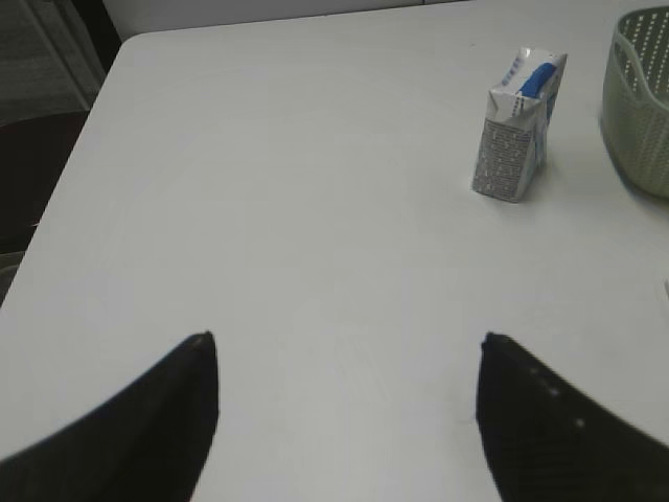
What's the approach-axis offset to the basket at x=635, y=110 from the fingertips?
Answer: 11.5 in.
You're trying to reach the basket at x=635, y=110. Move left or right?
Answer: Right.
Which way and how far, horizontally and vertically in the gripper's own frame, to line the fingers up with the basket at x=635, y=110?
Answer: 8.5 in to the right, 1.0 in up.
